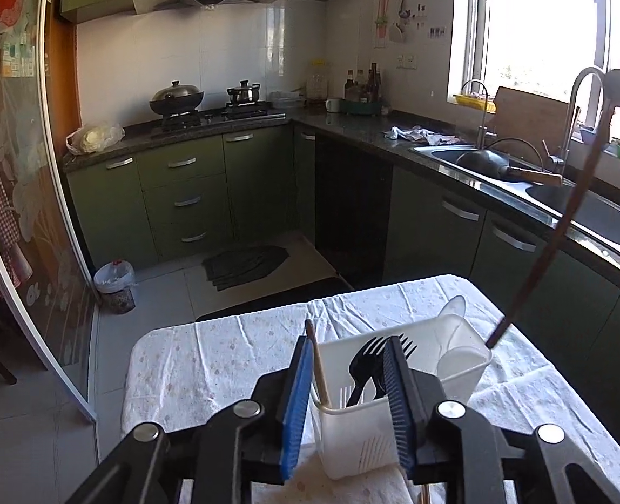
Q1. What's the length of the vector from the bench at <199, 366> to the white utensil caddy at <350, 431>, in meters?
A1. Looks like 0.277 m.

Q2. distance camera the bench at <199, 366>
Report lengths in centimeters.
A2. I'd estimate 42.2 cm.

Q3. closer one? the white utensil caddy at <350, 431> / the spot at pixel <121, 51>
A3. That would be the white utensil caddy at <350, 431>.

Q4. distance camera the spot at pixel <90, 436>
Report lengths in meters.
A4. Roughly 0.948 m from the viewpoint.

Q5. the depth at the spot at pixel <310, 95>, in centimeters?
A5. Depth: 218.5 cm.

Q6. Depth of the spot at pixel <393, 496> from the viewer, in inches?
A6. I'd say 10.1 in.

